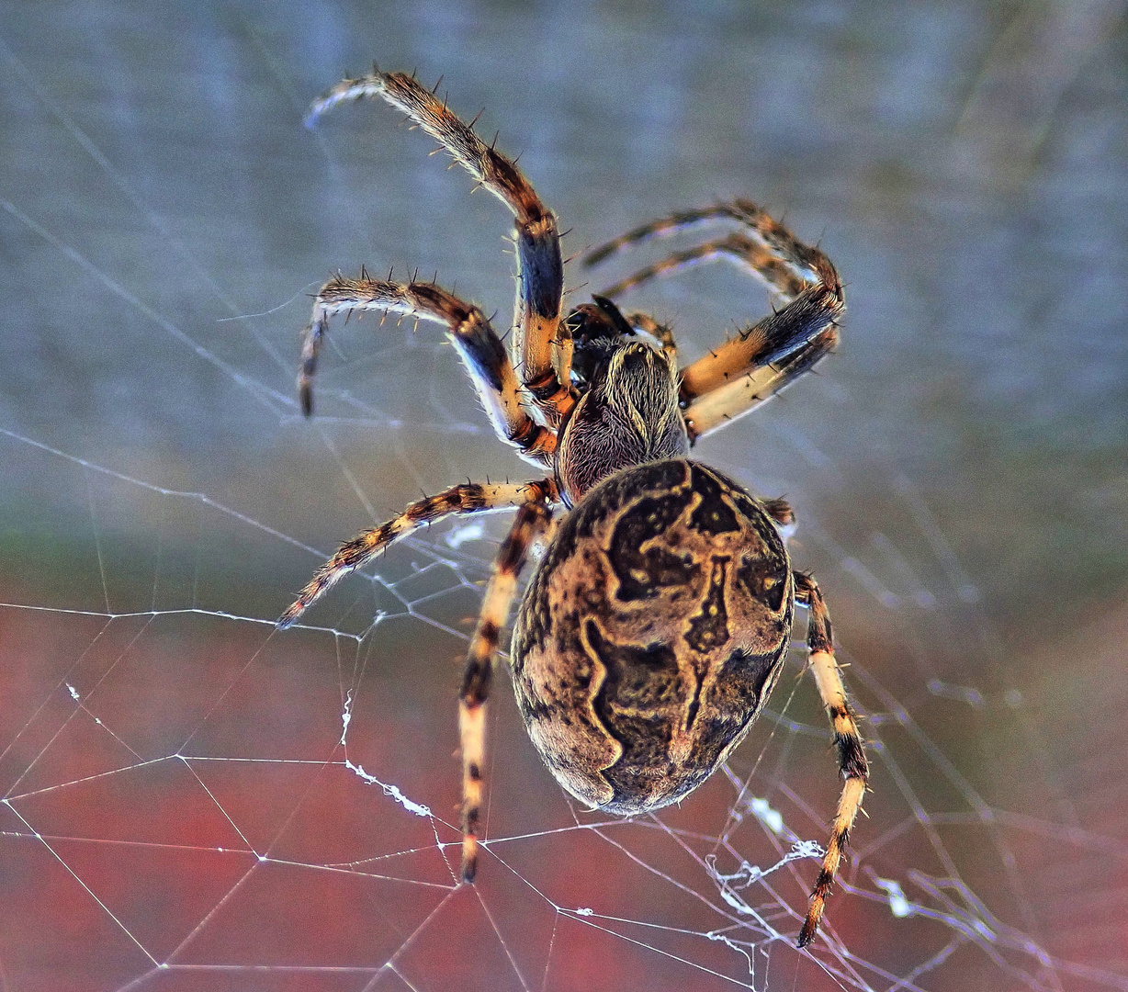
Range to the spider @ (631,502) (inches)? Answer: 1.0
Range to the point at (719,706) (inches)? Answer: 1.0
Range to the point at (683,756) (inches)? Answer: 1.0
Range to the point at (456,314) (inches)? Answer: 1.2
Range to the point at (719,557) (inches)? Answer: 1.0
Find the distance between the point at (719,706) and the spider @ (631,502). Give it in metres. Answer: 0.006
